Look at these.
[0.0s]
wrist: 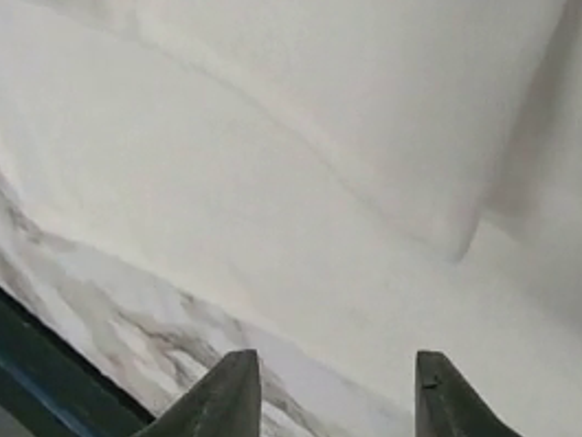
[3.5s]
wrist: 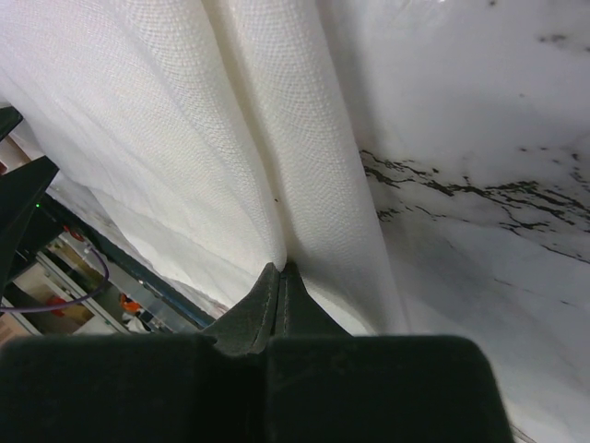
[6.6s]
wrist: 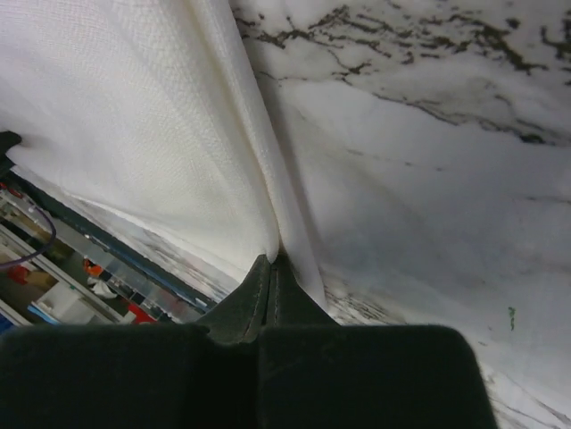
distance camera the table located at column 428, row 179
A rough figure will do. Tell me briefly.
7 cm from the camera.
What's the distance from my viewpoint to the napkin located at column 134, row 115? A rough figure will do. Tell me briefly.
Roughly 13 cm from the viewpoint.
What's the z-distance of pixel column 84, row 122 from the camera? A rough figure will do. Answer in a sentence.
I'd estimate 17 cm.
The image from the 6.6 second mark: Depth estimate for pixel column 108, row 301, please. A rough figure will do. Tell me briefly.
Maybe 215 cm.
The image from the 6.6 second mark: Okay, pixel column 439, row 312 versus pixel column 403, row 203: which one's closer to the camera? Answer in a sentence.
Pixel column 403, row 203 sits closer.
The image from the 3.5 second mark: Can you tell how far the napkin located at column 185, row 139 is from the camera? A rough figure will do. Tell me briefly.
Looks like 12 cm.
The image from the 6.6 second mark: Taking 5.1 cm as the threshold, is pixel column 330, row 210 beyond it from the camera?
Yep.
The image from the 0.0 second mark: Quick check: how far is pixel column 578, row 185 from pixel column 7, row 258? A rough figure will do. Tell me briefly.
Just about 30 cm.
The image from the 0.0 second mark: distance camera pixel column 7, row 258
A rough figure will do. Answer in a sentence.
It's 40 cm away.
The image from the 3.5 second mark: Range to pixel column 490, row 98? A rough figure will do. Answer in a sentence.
Its depth is about 6 cm.
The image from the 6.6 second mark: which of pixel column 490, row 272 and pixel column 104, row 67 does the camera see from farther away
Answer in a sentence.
The farther one is pixel column 104, row 67.
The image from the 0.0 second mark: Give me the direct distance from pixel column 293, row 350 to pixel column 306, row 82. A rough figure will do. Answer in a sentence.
They're about 10 cm apart.
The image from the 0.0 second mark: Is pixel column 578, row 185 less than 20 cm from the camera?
Yep.
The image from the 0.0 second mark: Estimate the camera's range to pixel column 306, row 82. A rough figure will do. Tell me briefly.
Depth: 20 cm.
